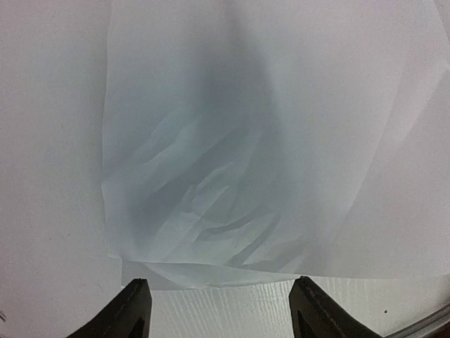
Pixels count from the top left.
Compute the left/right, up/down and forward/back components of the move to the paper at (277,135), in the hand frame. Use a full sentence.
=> The gripper-frame move from the fingertips to the paper is 1.3 inches right, 1.6 inches up and 3.2 inches forward.
